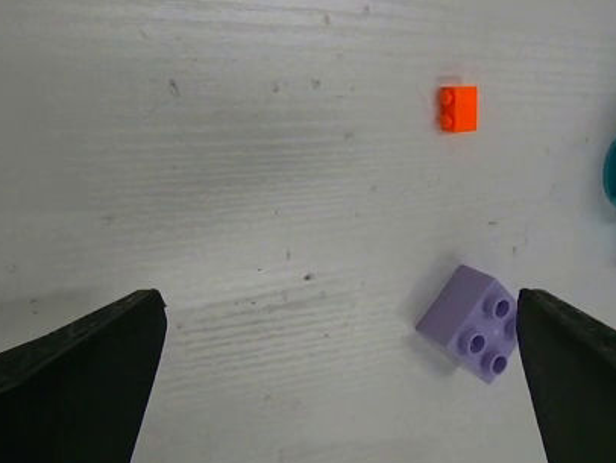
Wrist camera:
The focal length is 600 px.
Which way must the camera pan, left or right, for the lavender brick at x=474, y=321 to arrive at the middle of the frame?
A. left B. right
B
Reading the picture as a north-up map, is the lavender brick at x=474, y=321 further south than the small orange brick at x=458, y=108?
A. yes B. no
A
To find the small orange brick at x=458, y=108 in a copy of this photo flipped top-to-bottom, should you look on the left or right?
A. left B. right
B
